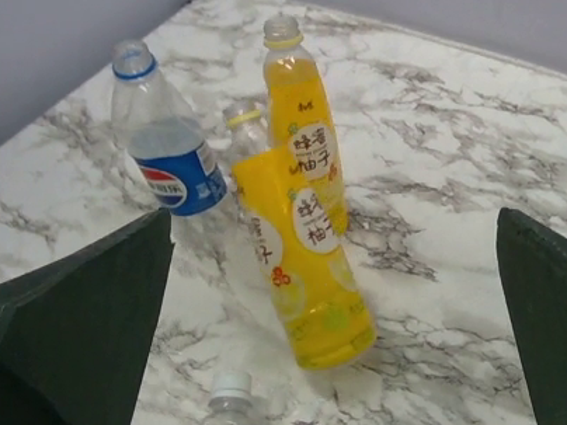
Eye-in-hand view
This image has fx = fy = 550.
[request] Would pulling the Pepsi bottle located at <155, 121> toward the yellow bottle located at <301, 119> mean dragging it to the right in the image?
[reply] yes
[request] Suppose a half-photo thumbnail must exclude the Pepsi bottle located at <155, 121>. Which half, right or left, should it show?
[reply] right
